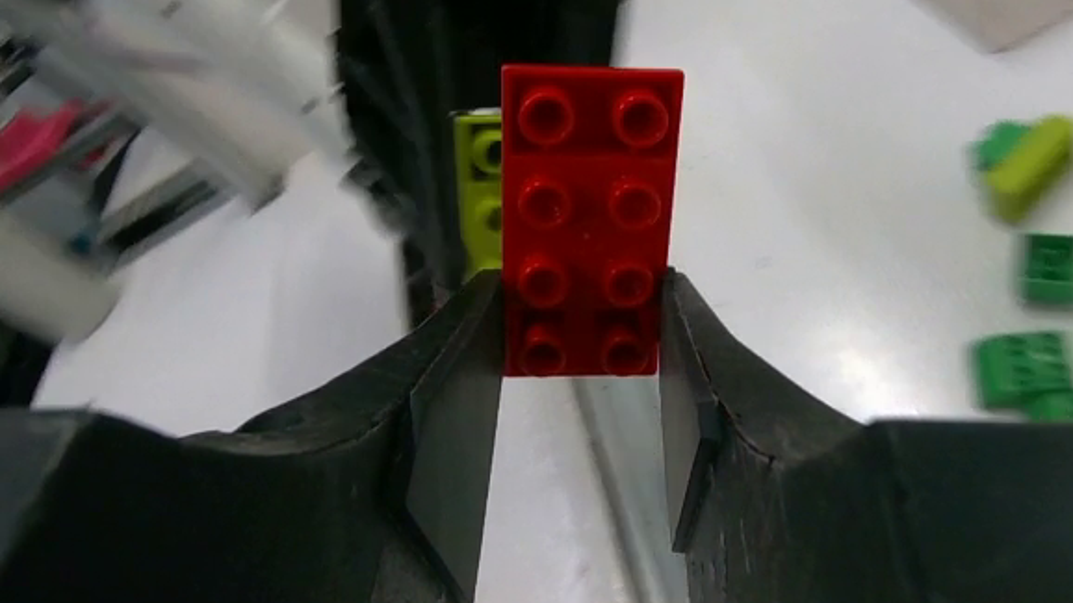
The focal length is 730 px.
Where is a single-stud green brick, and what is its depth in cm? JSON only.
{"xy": [1021, 366], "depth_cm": 35.8}
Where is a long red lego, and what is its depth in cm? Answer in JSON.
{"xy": [591, 134], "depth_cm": 12.9}
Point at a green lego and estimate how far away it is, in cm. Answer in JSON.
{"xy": [1062, 405], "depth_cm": 34.2}
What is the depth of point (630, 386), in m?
0.485
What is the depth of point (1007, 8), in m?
0.537
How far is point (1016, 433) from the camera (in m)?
0.033
